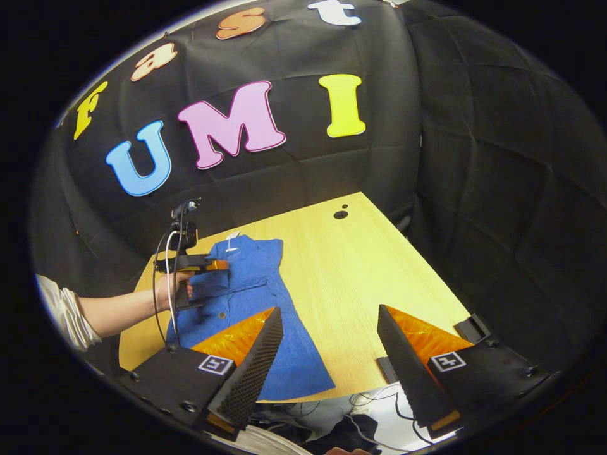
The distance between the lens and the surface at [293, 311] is 408 mm.
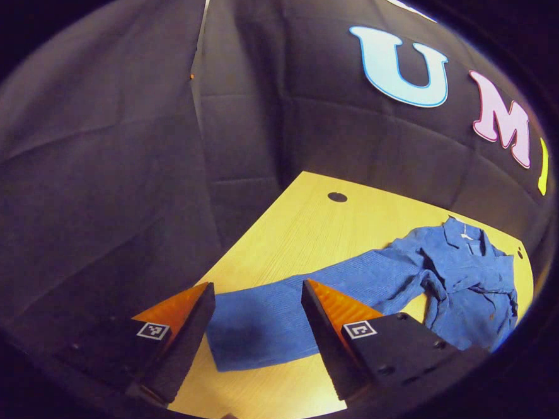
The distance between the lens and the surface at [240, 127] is 581 mm.
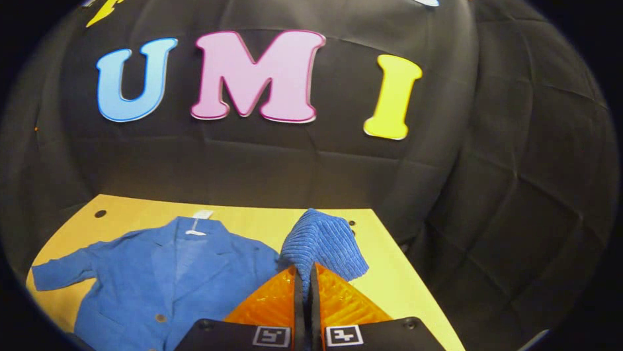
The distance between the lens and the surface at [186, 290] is 297 mm.
